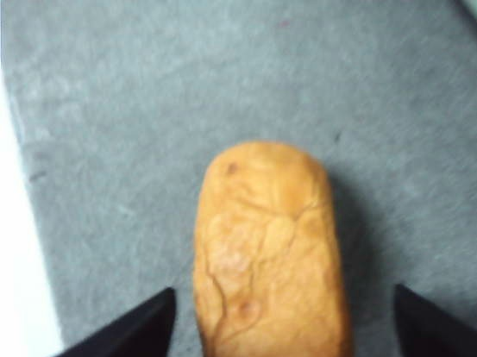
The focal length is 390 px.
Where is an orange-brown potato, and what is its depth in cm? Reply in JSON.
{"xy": [273, 310], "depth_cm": 10.5}
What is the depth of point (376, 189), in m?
0.16
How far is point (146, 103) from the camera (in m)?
0.19
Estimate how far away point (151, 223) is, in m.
0.17
